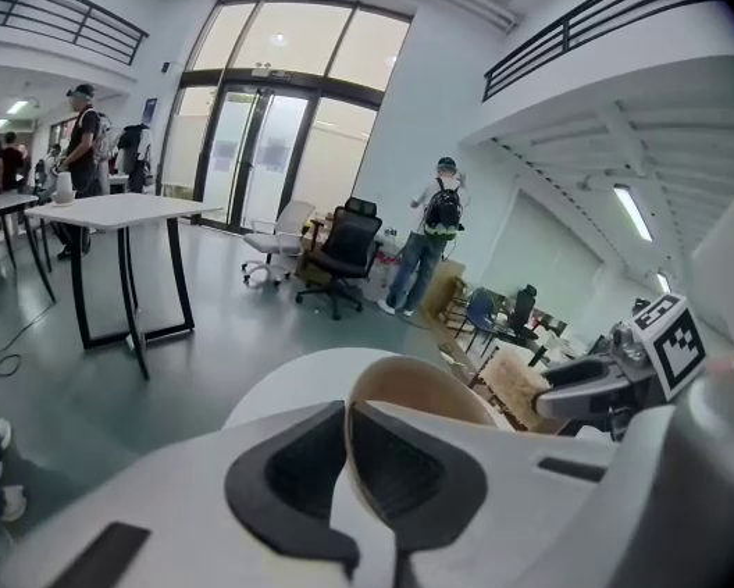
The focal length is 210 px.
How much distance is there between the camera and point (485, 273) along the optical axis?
340.0 cm

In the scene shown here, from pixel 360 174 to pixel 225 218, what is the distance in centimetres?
220.8

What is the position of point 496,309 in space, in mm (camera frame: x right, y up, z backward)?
(2462, -273, -3652)

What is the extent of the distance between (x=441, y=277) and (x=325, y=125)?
113.06 inches

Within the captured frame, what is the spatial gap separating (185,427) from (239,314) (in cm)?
89.7

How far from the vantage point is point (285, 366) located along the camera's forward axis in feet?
0.954

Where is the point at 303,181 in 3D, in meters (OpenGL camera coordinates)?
(-0.911, 1.685, -2.804)

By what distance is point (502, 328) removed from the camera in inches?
134.33

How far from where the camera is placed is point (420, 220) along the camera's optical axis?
6.664 ft

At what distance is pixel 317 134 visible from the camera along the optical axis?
101.36 inches

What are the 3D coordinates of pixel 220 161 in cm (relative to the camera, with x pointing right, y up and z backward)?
(-218.7, 205.8, -244.3)

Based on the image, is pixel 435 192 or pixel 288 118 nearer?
pixel 435 192

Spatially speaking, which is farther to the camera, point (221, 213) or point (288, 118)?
point (221, 213)

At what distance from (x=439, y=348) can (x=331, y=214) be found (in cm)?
203.8

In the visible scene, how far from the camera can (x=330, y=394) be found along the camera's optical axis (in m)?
0.282

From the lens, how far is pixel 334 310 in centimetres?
177.5

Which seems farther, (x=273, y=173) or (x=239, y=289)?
(x=273, y=173)

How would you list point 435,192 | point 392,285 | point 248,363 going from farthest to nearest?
point 392,285 → point 435,192 → point 248,363

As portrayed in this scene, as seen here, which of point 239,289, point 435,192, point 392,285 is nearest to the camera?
point 239,289

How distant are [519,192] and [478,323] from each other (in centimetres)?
227.7

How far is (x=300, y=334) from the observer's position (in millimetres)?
1424

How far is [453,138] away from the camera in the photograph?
2.502m

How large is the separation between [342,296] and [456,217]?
51.10 inches
